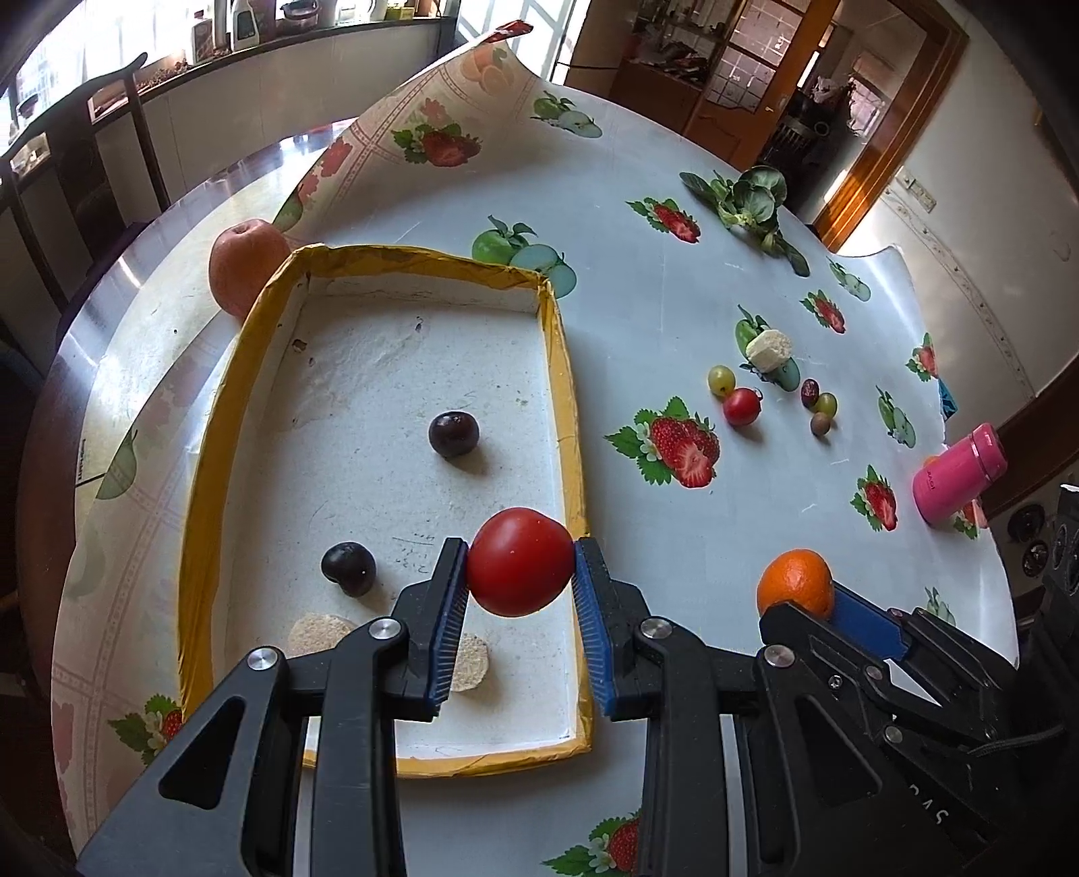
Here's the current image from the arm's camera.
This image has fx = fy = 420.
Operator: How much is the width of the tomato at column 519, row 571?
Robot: 1 inch
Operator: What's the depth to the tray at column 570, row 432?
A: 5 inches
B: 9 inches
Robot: B
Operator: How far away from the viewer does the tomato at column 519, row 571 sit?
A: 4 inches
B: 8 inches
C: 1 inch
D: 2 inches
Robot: A
